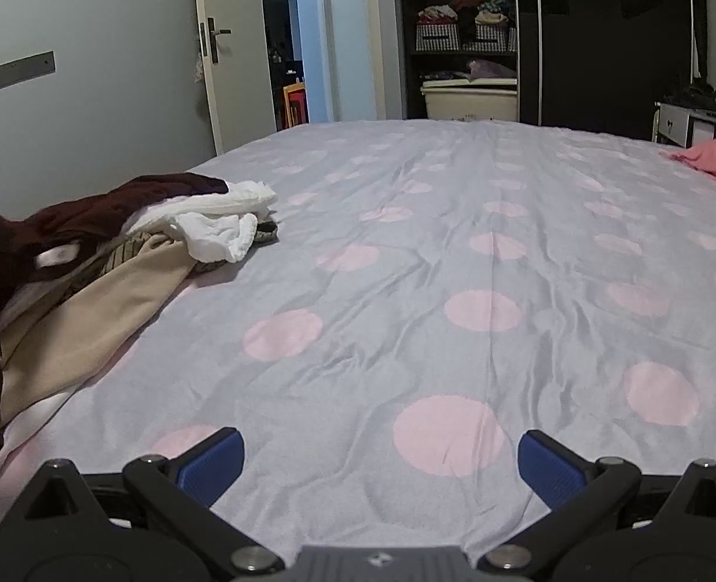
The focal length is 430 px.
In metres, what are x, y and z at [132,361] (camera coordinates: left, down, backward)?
(0.210, 0.061, -0.361)

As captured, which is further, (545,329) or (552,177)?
(552,177)

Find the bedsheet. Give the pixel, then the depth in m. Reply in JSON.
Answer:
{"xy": [448, 263], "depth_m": 0.472}

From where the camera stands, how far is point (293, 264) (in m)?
0.50

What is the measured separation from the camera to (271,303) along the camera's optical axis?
0.42 meters

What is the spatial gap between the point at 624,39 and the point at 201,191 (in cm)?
234.2

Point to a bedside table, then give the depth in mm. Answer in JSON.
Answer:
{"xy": [690, 121], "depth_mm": 1261}

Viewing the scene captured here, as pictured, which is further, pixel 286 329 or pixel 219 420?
pixel 286 329

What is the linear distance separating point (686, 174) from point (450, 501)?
1.12m

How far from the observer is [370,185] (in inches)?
29.97

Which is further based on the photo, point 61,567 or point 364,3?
point 364,3

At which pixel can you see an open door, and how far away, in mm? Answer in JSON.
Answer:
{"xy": [216, 55], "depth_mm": 1896}

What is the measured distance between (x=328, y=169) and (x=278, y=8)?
3.68 meters

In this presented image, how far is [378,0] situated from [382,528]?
2601 mm

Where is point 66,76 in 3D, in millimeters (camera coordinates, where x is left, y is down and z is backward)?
(1185, -899, -1312)

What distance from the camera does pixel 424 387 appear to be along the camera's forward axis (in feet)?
1.00

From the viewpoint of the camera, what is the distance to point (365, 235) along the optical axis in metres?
0.56

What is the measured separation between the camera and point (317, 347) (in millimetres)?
356

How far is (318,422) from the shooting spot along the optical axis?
0.28 meters

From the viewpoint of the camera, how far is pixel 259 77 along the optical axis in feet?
7.88
